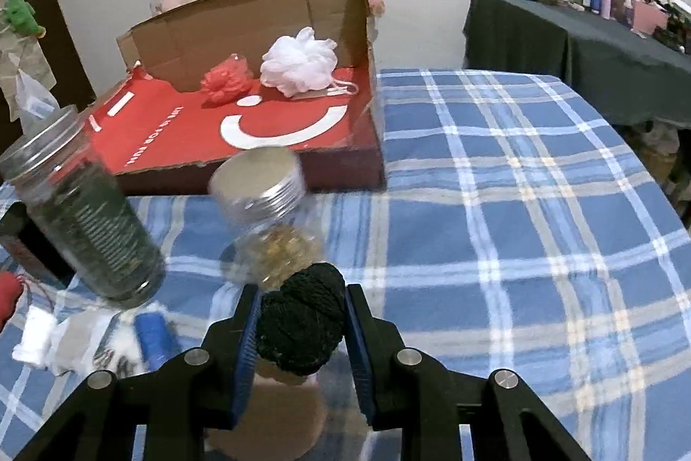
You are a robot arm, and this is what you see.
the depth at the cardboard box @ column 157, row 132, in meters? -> 0.39
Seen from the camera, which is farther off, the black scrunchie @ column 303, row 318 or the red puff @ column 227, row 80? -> red puff
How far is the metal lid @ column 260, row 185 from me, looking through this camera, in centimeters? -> 13
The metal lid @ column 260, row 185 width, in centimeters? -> 4
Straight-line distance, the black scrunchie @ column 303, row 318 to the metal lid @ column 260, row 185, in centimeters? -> 6
